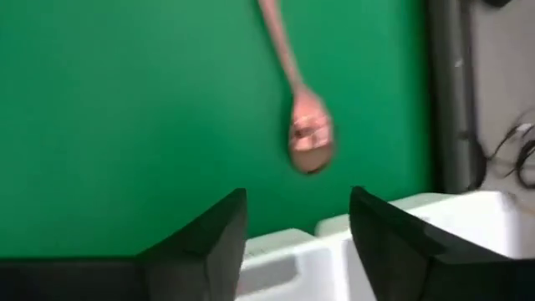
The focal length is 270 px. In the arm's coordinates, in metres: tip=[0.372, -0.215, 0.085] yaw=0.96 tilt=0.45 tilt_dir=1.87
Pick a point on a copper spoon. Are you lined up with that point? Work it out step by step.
Copper spoon: pixel (311, 141)
Spot straight below the gripper: (250, 176)
Offset right in the picture ≈ 0.042 m
Offset up in the picture ≈ 0.024 m
Picture right, in the arm's axes = (cos(yaw), sin(yaw)) = (cos(0.96), sin(0.96)) = (0.574, 0.819)
Picture up, in the arm's axes = (-sin(yaw), cos(yaw)) = (-0.819, 0.574)
Move = offset right · picture right + offset up · picture up = 0.042 · (0.574, 0.819) + 0.024 · (-0.819, 0.574) = (0.004, 0.048) m
Goal = tip + move = (0.372, -0.215) + (0.004, 0.048) = (0.376, -0.167) m
Length of the move = √(0.004² + 0.048²) = 0.048 m
Lined up (within 0.02 m)? 0.048 ≥ 0.02, so no
